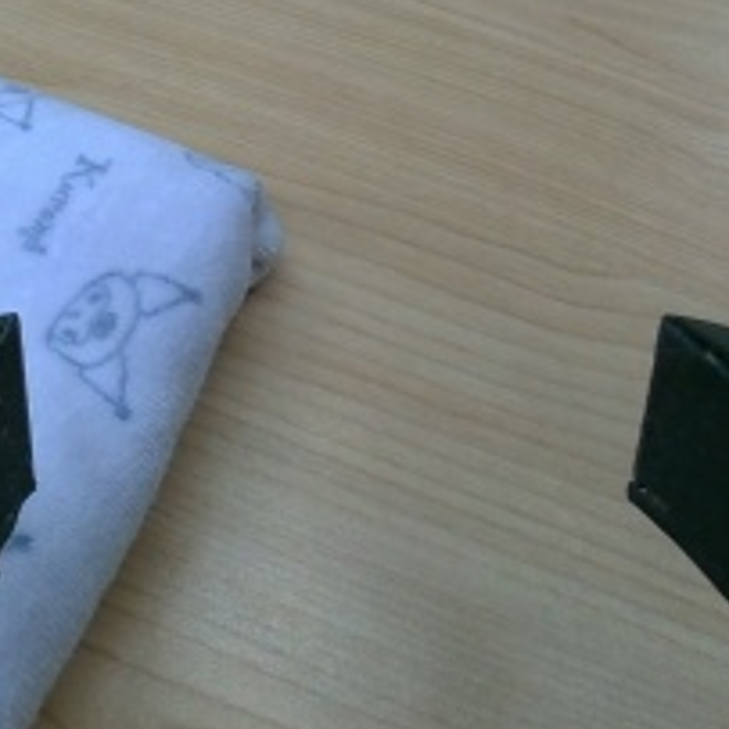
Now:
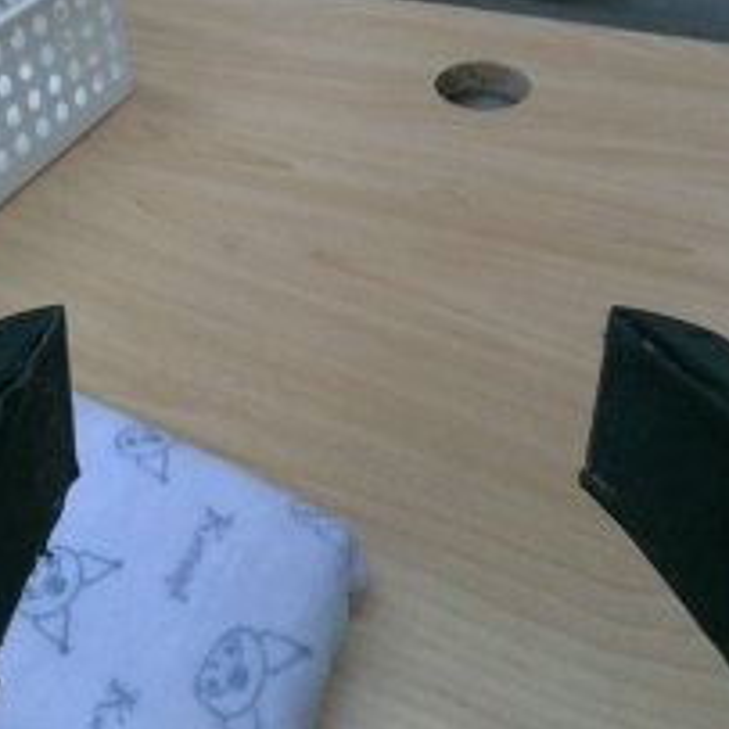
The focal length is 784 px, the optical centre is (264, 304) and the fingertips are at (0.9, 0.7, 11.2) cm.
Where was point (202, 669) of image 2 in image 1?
[58, 320]
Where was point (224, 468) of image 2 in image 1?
[102, 120]
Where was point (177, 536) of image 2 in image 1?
[38, 183]
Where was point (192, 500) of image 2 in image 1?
[59, 148]
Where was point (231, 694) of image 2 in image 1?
[94, 341]
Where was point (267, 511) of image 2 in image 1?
[154, 153]
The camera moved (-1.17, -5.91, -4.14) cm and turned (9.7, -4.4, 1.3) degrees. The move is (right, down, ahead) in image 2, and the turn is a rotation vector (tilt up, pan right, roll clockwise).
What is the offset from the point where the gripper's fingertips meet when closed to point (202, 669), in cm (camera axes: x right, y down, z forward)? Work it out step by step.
In image 1: (58, 320)
Lens distortion: small
With the camera's turn undone = (58, 320) rotated by (-9.7, 4.4, -1.3) degrees = (120, 457)
Parallax in y = 457 - 669 = -212 px
Pixels from centre = 457 - 304 = 153 px
Depth = (focal length · move down - pixels from centre · move ahead) / parallax = (784 · (-5.91) - 153 · (-4.14)) / (-212) = (-4633.44 - (-633.42)) / (-212) = -4000.02 / (-212) = 18.9 cm
Right of the camera = (x - centre x) · depth / focal length = (202 - 264) · 18.9 / 784 = -1.5 cm
Down from the camera = (y - centre y) · depth / focal length = (669 - 304) · 18.9 / 784 = 8.8 cm
From the fingertips = (right, down, depth) - fingertips = (-1.5, 8.8, 18.9) - (0.9, 0.7, 11.2) = (-2.4, 8.1, 7.7) cm
Would closing now pinch that exact spot? no
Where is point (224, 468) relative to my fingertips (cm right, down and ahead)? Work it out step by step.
In image 1: (102, 120)
Lens distortion: small
With the camera's turn undone = (102, 120) rotated by (-9.7, 4.4, -1.3) degrees = (165, 260)
Parallax in y = 260 - 468 = -208 px
Pixels from centre = 260 - 304 = -44 px
Depth = (focal length · move down - pixels from centre · move ahead) / parallax = (784 · (-5.91) - (-44) · (-4.14)) / (-208) = (-4633.44 - 182.16) / (-208) = -4815.6 / (-208) = 23.2 cm
Right of the camera = (x - centre x) · depth / focal length = (224 - 264) · 23.2 / 784 = -1.2 cm
Down from the camera = (y - centre y) · depth / focal length = (468 - 304) · 23.2 / 784 = 4.9 cm
From the fingertips = (right, down, depth) - fingertips = (-1.2, 4.9, 23.2) - (0.9, 0.7, 11.2) = (-2.1, 4.2, 12.0) cm
Would closing now pinch that exact spot? no
